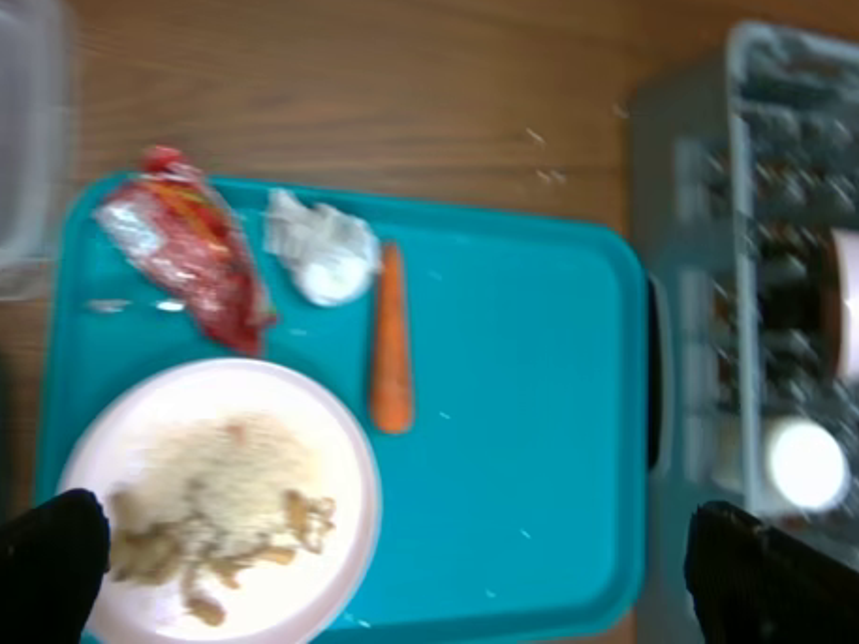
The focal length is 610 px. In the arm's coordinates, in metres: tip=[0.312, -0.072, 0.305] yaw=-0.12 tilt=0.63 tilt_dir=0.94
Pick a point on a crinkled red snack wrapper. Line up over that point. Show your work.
Crinkled red snack wrapper: at (164, 214)
Spot straight below the gripper: (233, 399)
Offset right in the image ≈ -0.045 m
Offset up in the image ≈ 0.111 m
Image right, in the arm's axes = (cos(yaw), sin(yaw)) = (cos(-0.12), sin(-0.12)) = (0.993, -0.120)
Image up, in the arm's axes = (-sin(yaw), cos(yaw)) = (0.120, 0.993)
Move = offset right * image right + offset up * image up = -0.045 * (0.993, -0.120) + 0.111 * (0.120, 0.993) = (-0.031, 0.116) m
New position = tip + move = (0.312, -0.072) + (-0.031, 0.116) = (0.281, 0.044) m
Length of the move = sqrt((-0.031)^2 + 0.116^2) = 0.120 m
Lined up already (within 0.02 m)? 0.120 >= 0.02, so no
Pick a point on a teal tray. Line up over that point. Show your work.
Teal tray: at (506, 566)
Spot straight below the gripper: (233, 399)
Offset right in the image ≈ 0.195 m
Offset up in the image ≈ -0.124 m
Image right, in the arm's axes = (cos(yaw), sin(yaw)) = (cos(-0.12), sin(-0.12)) = (0.993, -0.120)
Image up, in the arm's axes = (-sin(yaw), cos(yaw)) = (0.120, 0.993)
Move = offset right * image right + offset up * image up = 0.195 * (0.993, -0.120) + (-0.124) * (0.120, 0.993) = (0.179, -0.147) m
New position = tip + move = (0.312, -0.072) + (0.179, -0.147) = (0.491, -0.219) m
Length of the move = sqrt(0.179^2 + (-0.147)^2) = 0.232 m
Lined up already (within 0.02 m)? 0.232 >= 0.02, so no
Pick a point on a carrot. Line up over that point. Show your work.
Carrot: at (390, 363)
Spot straight below the gripper: (233, 399)
Offset right in the image ≈ 0.097 m
Offset up in the image ≈ 0.023 m
Image right, in the arm's axes = (cos(yaw), sin(yaw)) = (cos(-0.12), sin(-0.12)) = (0.993, -0.120)
Image up, in the arm's axes = (-sin(yaw), cos(yaw)) = (0.120, 0.993)
Move = offset right * image right + offset up * image up = 0.097 * (0.993, -0.120) + 0.023 * (0.120, 0.993) = (0.099, 0.011) m
New position = tip + move = (0.312, -0.072) + (0.099, 0.011) = (0.411, -0.061) m
Length of the move = sqrt(0.099^2 + 0.011^2) = 0.100 m
Lined up already (within 0.02 m)? 0.100 >= 0.02, so no
